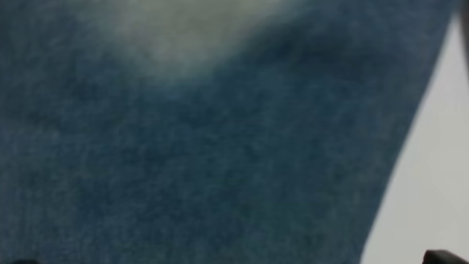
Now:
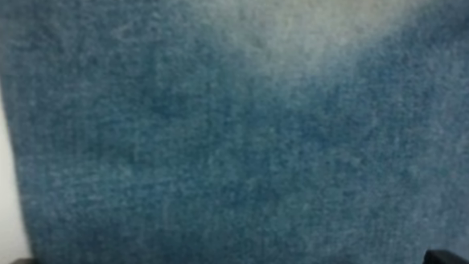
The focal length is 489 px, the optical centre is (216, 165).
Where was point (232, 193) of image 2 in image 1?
[130, 154]
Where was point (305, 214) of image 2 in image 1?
[181, 172]
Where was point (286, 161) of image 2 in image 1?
[167, 135]
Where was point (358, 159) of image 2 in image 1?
[216, 136]
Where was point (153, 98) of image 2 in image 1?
[75, 86]
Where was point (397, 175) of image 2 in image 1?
[243, 148]
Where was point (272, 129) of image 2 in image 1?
[157, 112]
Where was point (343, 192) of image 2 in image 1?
[207, 158]
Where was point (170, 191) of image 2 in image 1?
[85, 149]
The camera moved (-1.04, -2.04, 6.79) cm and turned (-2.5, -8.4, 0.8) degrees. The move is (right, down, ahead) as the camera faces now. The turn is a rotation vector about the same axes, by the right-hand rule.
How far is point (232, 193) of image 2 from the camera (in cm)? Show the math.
Match in image 1: (130, 154)
Lens distortion: small
Without the rotation = (130, 154) rotated by (2.5, 8.4, -0.8) degrees = (202, 134)
Shift in y = 134 - 193 = -59 px
Pixels from centre = 134 - 165 = -31 px
Depth = (focal length * move down - pixels from centre * move ahead) / shift = (489 * (-2.04) - (-31) * 6.79) / (-59) = (-997.56 - (-210.49)) / (-59) = -787.07 / (-59) = 13.3 cm
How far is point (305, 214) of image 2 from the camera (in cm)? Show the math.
Match in image 1: (181, 172)
Lens distortion: small
Without the rotation = (181, 172) rotated by (2.5, 8.4, -0.8) degrees = (253, 151)
Shift in y = 151 - 214 = -63 px
Pixels from centre = 151 - 165 = -14 px
Depth = (focal length * move down - pixels from centre * move ahead) / shift = (489 * (-2.04) - (-14) * 6.79) / (-63) = (-997.56 - (-95.06)) / (-63) = -902.5 / (-63) = 14.3 cm
